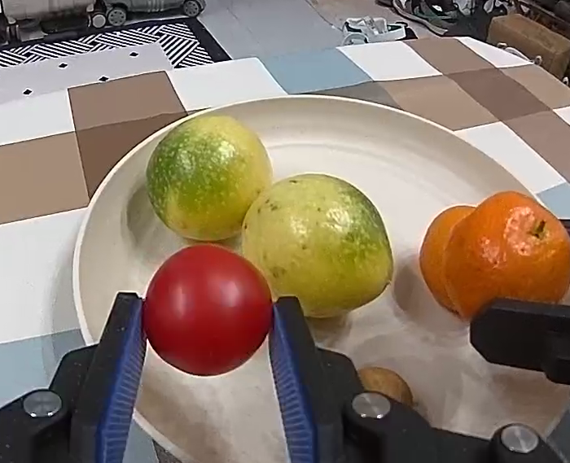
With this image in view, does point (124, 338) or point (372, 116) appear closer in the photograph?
point (124, 338)

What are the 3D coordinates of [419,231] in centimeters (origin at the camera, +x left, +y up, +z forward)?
(-7.8, -0.1, 28.3)

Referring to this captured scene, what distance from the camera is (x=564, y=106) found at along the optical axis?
0.447 meters

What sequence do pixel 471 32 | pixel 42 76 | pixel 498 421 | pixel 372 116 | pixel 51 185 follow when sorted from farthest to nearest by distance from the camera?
pixel 471 32, pixel 42 76, pixel 372 116, pixel 51 185, pixel 498 421

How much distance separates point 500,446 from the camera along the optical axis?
0.071 meters

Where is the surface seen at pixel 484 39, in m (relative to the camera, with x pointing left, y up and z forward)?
(-0.835, 0.747, 1.822)

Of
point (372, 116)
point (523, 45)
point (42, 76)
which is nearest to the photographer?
point (372, 116)

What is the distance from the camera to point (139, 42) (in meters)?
1.668

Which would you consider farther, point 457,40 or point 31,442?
point 457,40

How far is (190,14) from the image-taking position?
1.857 metres

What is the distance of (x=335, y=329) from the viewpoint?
0.235 meters

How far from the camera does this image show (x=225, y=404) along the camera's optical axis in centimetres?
20.1

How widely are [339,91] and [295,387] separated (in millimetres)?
346

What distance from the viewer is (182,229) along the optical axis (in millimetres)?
238

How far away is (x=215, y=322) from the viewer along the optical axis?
0.113 metres

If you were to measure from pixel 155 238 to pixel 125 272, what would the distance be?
30mm

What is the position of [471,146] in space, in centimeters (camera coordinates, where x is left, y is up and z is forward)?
(-12.1, 5.2, 30.5)

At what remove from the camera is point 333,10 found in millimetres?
2065

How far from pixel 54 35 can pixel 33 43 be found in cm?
9.3

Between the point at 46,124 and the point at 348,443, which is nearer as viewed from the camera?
the point at 348,443

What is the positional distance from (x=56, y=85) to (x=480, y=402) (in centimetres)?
154.9

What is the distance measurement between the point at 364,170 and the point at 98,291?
17.8 centimetres

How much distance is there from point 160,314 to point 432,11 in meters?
2.233
